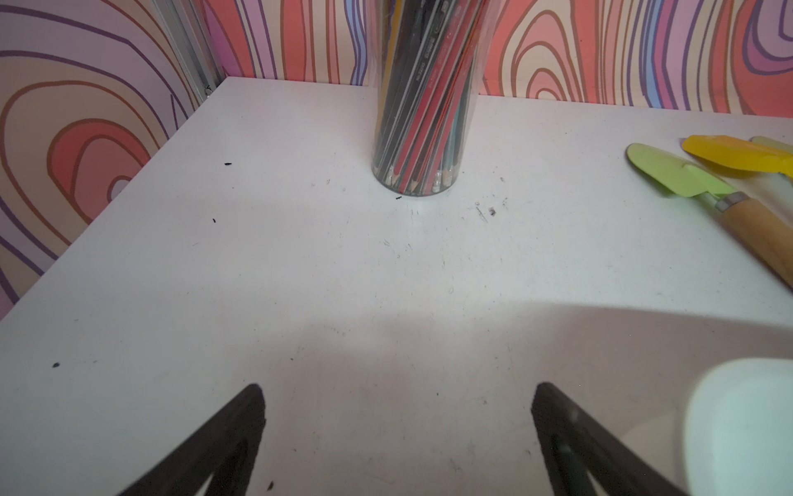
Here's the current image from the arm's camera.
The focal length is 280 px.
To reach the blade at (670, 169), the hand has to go right.
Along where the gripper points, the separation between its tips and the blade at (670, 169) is 20.1 centimetres.
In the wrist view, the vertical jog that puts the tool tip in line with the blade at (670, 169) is 2.9 centimetres up.
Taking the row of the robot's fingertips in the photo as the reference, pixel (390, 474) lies below it.
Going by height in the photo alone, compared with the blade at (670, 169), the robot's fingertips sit lower.
